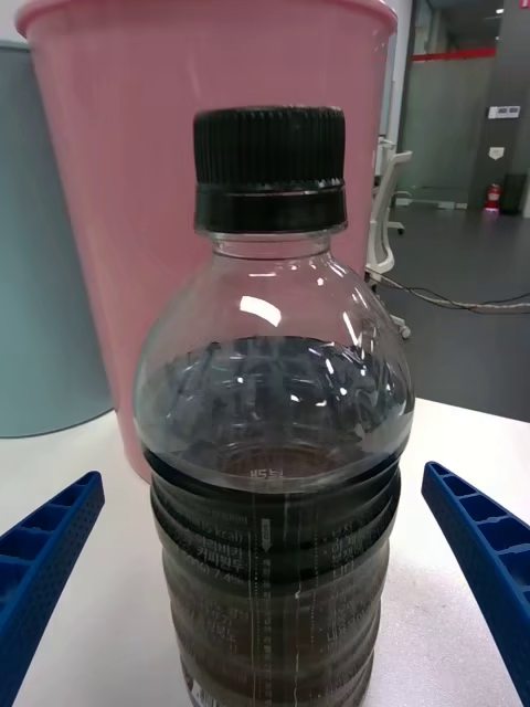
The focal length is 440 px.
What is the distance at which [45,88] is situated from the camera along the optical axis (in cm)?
16.7

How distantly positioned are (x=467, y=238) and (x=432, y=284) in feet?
5.615

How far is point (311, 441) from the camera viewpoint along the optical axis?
0.273ft

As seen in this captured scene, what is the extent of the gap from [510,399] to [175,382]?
6.652 feet

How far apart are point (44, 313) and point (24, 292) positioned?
1.7 cm

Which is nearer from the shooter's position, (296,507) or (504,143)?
(296,507)

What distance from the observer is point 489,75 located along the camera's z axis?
5.121m

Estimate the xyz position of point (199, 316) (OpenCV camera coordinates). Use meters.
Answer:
(-0.013, -0.008, 0.090)

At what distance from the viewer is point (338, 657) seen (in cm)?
11.4

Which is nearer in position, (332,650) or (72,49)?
(332,650)

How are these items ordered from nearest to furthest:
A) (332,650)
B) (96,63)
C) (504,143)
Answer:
(332,650) → (96,63) → (504,143)

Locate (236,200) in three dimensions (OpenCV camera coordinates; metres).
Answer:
(-0.004, -0.029, 0.080)

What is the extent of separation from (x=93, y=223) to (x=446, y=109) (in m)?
6.716

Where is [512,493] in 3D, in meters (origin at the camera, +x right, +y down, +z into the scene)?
(0.139, 0.075, 0.237)

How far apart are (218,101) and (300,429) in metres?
0.118

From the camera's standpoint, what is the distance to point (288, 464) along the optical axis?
0.269ft

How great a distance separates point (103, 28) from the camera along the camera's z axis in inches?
5.39

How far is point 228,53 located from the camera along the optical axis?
137 millimetres

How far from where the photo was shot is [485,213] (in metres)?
5.607

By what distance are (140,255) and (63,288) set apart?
11.0 centimetres

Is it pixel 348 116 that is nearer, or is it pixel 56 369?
pixel 348 116

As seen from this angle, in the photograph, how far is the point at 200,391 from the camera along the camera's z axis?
0.284 feet

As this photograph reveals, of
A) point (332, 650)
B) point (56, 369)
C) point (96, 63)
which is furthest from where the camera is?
point (56, 369)
